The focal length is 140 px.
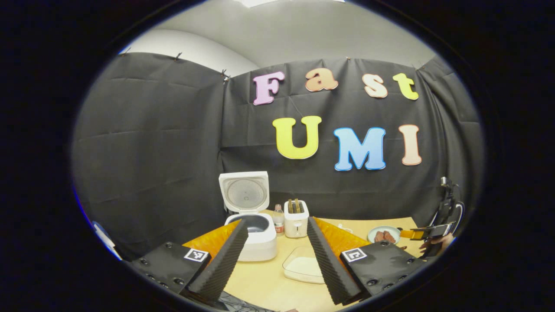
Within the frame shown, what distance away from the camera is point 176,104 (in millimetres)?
775

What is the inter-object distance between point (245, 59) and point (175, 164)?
2.665 meters

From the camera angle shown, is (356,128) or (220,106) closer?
(356,128)

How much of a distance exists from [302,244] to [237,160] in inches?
35.32

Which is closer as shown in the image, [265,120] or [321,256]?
[321,256]

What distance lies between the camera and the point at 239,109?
45.62 inches

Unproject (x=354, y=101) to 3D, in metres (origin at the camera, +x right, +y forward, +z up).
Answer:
(0.522, 0.765, 0.440)

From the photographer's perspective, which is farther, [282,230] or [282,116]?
[282,116]

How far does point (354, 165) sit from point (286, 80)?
2.944 feet

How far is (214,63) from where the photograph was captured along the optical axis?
1458mm

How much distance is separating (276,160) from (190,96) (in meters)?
0.953

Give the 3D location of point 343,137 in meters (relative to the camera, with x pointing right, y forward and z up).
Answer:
(0.429, 0.822, 0.155)

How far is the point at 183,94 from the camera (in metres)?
0.810

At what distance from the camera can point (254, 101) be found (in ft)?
3.602

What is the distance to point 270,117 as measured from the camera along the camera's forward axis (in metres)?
1.035

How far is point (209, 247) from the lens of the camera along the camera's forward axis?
0.253 feet

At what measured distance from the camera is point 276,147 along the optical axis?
3.349 ft
